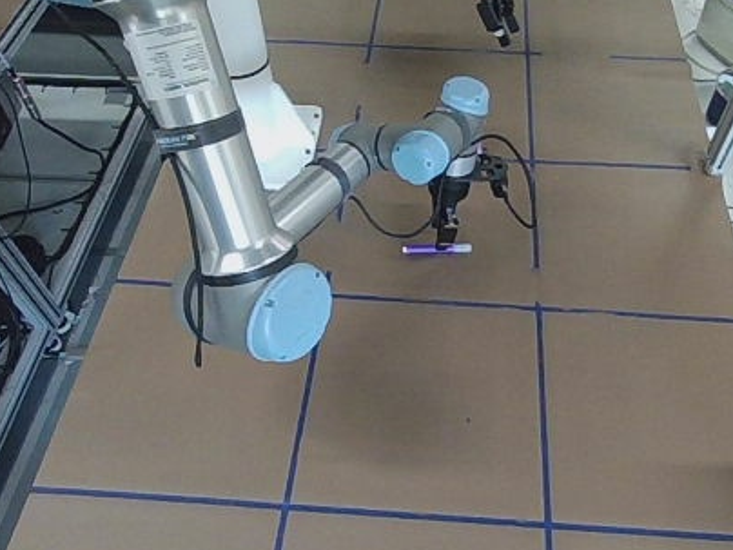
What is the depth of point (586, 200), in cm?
140.1
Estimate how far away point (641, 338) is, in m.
1.201
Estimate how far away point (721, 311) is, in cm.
123.3
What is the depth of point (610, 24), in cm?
178.0
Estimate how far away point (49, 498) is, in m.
1.031
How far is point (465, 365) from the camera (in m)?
1.165
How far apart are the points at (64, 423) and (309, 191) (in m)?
0.568
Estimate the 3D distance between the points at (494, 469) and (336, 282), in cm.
46.4
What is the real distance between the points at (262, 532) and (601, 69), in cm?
133.4
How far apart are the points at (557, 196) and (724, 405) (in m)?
0.536
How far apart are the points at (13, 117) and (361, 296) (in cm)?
207.7
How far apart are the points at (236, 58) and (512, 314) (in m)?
0.697
